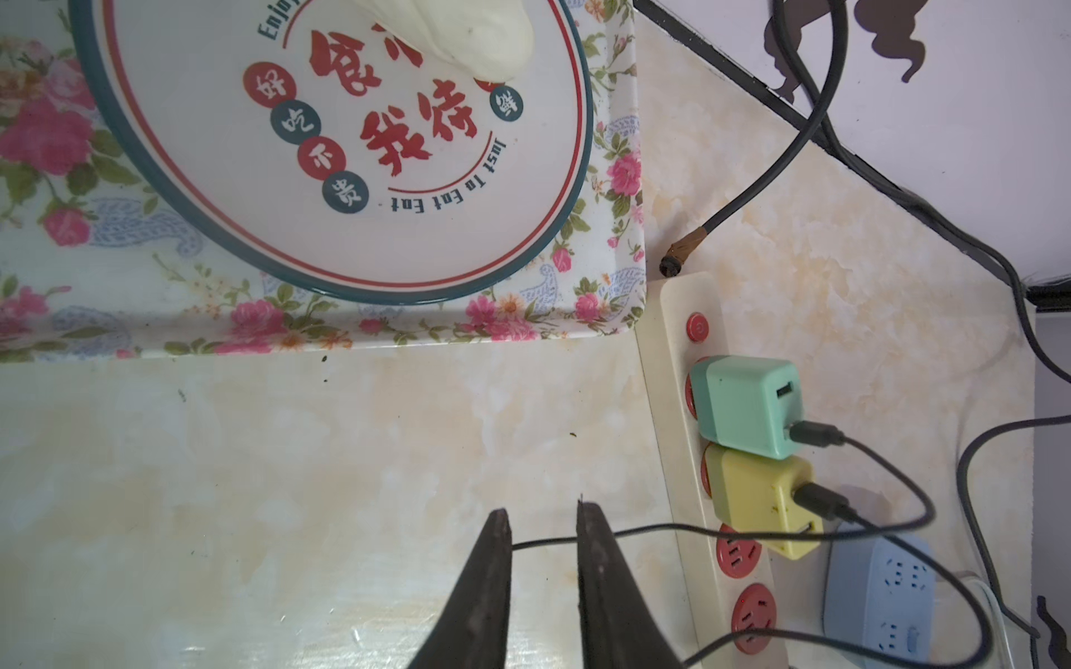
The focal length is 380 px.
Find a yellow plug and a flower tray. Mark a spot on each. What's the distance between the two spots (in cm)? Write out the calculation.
Yellow plug: pixel (759, 498), depth ≈ 18.4 cm
Flower tray: pixel (614, 272), depth ≈ 23.5 cm
Gap in the image plane ≈ 12.6 cm
Depth gap = 23.5 - 18.4 = 5.1 cm
Straight-line distance = √(gap in the image plane² + depth gap²) = √(12.6² + 5.1²) = 13.6 cm
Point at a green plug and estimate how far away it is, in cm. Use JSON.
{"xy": [745, 403], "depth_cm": 18.2}
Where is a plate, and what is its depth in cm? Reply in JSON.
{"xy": [406, 243], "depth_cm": 17.6}
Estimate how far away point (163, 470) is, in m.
0.148
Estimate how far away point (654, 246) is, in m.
0.253
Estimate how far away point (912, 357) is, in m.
0.376
